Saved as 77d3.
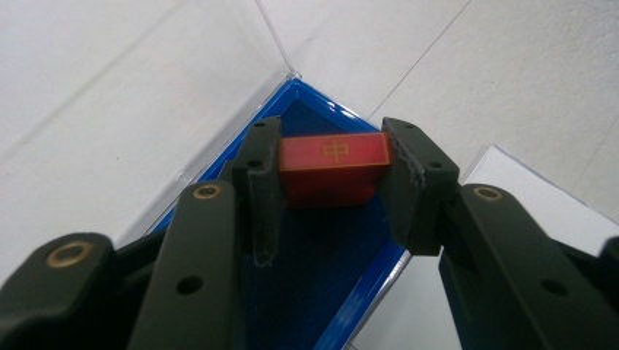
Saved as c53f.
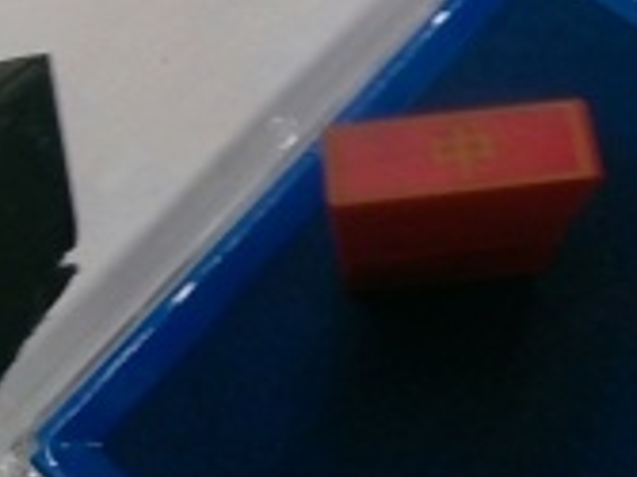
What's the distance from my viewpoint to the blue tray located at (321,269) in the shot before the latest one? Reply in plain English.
It's roughly 11.8cm from the lens.
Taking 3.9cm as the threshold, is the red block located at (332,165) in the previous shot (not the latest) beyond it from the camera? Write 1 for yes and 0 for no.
1
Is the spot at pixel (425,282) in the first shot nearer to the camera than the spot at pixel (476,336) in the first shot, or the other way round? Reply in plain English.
That would be the spot at pixel (476,336) in the first shot.
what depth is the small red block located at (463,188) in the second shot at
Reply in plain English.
It's 10.1cm away.
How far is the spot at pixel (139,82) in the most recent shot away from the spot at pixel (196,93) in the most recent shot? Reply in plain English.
Best guess: 1.2cm.
